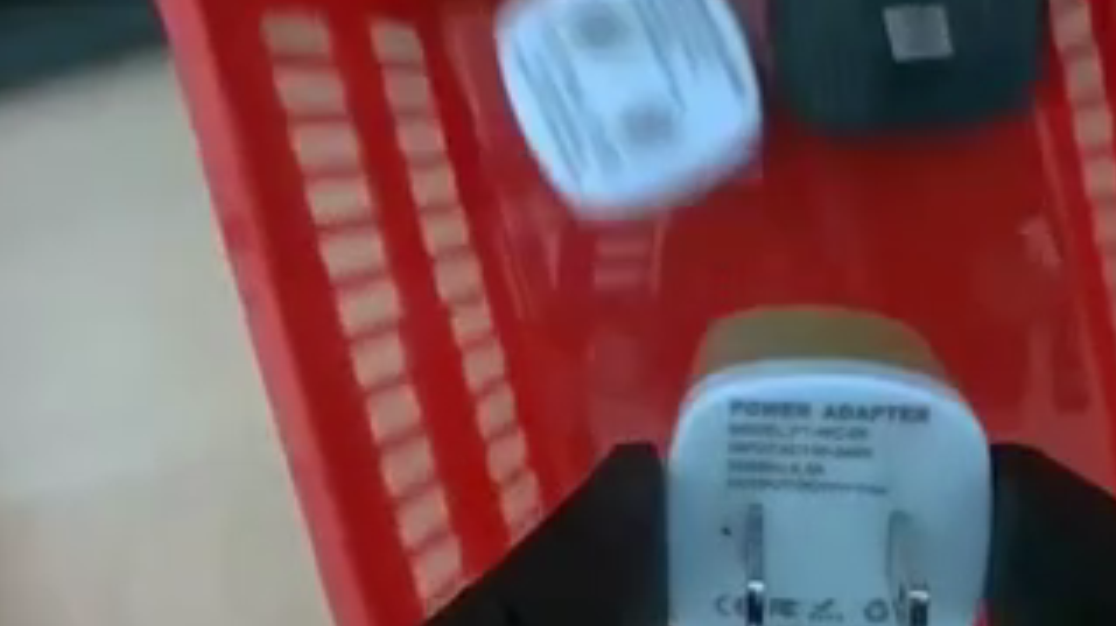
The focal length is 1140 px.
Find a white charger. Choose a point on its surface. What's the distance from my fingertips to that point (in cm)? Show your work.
Where the fingertips would meet: pixel (820, 485), depth ≈ 11.0 cm
White charger: pixel (827, 533), depth ≈ 9.4 cm
Ahead = object depth − fingertip depth = 9.4 − 11.0 = -1.6 cm
Right of the fingertips ≈ -0.1 cm
Down from the fingertips ≈ 0.1 cm
Distance = √(ahead² + right² + down²) = √((-1.6)² + (-0.1)² + 0.1²) = 1.6 cm
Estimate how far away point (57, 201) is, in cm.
18.5
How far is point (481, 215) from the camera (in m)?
0.172
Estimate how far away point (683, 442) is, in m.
0.095
